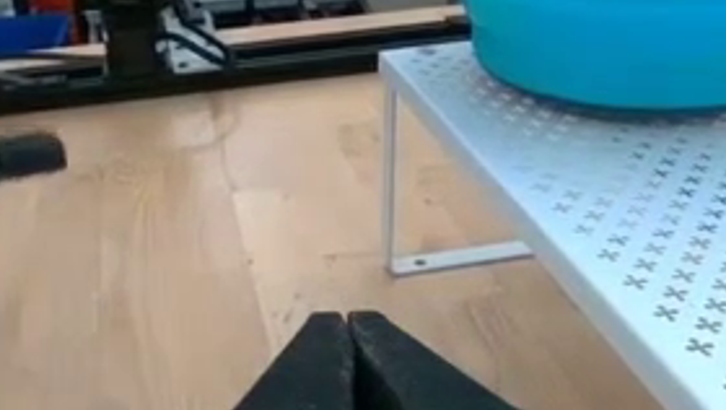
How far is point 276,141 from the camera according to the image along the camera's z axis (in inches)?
27.11

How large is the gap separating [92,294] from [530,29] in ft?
0.98

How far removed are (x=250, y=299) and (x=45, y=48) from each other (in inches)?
84.69

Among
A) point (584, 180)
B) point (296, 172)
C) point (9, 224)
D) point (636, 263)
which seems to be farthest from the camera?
point (296, 172)

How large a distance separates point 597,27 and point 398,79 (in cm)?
12.6

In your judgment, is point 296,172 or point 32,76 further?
point 32,76

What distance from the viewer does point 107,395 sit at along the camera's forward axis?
42.1cm

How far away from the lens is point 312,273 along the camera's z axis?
519mm

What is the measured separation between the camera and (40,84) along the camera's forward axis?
754 mm

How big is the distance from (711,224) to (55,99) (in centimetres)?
61.6

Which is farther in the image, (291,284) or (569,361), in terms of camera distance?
(291,284)

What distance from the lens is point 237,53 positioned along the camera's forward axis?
2.727 feet

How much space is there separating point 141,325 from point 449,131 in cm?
21.6

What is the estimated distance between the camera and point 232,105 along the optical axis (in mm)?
758

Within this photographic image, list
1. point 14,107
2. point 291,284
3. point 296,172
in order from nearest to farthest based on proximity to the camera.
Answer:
1. point 291,284
2. point 296,172
3. point 14,107

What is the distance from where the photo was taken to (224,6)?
2401 millimetres

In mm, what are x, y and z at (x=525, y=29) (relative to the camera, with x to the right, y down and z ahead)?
(65, -72, 358)

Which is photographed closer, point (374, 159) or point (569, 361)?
point (569, 361)

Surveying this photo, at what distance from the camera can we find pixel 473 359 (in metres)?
0.45

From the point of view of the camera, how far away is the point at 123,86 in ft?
2.52

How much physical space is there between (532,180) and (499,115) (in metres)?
0.06

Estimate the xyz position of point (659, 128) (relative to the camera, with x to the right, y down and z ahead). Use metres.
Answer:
(0.122, -0.032, 0.368)

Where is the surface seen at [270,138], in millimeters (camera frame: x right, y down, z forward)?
(-78, -55, 694)
